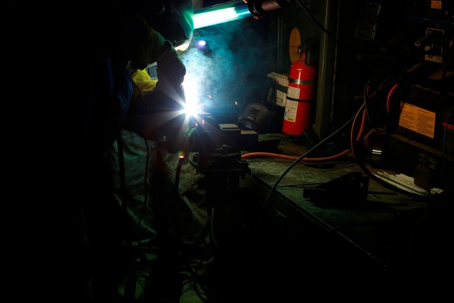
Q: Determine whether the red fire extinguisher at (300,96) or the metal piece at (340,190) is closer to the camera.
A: Looks like the metal piece.
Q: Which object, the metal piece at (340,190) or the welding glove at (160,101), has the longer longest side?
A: the welding glove
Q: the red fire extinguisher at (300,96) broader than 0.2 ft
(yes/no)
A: Yes.
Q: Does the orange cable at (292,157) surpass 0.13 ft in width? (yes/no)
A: No.
